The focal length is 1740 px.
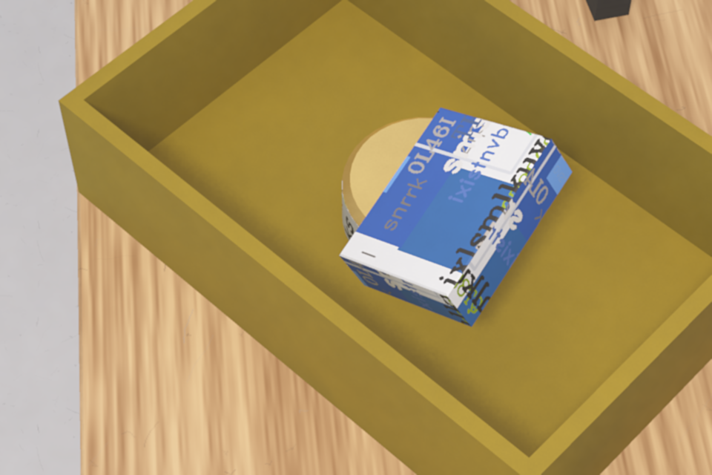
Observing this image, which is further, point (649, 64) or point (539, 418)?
point (649, 64)

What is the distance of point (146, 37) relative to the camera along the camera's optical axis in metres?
0.87

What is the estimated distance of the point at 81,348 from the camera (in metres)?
0.85

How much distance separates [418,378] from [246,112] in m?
0.23

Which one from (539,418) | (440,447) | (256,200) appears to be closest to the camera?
(440,447)

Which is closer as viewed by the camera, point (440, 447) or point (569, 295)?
point (440, 447)

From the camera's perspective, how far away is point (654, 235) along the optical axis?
887mm

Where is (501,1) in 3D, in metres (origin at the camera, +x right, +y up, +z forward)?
(0.074, 0.120, 0.882)

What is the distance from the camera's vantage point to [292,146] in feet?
3.02

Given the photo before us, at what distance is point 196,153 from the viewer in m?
0.92

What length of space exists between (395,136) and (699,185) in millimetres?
152

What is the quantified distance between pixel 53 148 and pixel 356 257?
101.5cm

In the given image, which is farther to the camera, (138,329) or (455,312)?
(138,329)

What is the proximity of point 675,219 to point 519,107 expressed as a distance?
10.3cm

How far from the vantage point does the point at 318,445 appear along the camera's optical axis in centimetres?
82.2

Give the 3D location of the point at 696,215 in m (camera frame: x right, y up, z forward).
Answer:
(0.169, 0.011, 0.866)

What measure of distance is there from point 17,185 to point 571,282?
3.232 ft

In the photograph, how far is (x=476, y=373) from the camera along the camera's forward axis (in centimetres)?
84.0

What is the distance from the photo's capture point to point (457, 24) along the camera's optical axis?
35.99 inches

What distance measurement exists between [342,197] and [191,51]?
11.1cm

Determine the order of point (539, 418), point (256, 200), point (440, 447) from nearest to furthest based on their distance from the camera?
point (440, 447)
point (539, 418)
point (256, 200)

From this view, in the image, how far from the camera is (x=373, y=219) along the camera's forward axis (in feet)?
2.69

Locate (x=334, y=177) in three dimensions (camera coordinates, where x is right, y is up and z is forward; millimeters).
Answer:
(-11, 31, 908)
